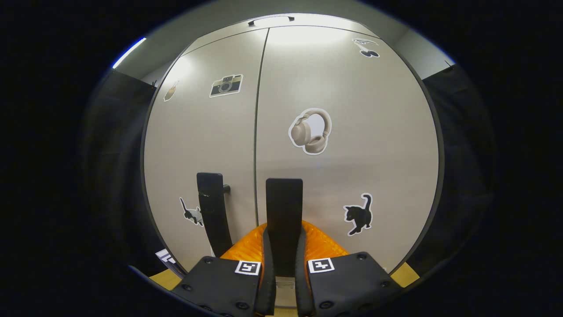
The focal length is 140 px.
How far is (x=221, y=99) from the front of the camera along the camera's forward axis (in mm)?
152

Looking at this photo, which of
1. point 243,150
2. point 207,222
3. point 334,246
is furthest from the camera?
point 243,150

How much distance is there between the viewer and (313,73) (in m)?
0.138

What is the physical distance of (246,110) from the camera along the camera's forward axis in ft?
0.483

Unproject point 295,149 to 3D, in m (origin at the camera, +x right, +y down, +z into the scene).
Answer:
(0.013, -0.014, 0.141)

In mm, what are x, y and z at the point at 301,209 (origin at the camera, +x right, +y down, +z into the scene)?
(15, 42, 104)

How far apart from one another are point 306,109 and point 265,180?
0.095 meters

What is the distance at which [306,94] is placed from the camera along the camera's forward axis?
138 millimetres

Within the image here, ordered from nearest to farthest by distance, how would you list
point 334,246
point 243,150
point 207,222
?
point 334,246, point 207,222, point 243,150

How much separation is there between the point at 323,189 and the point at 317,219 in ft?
0.127

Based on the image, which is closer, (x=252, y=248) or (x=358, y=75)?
(x=252, y=248)

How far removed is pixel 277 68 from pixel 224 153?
0.458 ft

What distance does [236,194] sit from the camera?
0.148 metres

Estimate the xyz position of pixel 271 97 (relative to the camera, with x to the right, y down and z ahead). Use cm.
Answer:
(-1.2, -8.1, 14.3)

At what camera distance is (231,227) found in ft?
0.490

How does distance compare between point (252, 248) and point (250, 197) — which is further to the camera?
point (250, 197)

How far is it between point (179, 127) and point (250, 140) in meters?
0.122

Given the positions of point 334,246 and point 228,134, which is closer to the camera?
point 334,246

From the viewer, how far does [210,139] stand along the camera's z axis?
15.4 cm

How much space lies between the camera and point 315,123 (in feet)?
0.447

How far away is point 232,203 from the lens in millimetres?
149

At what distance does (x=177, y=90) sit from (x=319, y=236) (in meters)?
0.307

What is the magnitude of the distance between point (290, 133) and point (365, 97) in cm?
10.8
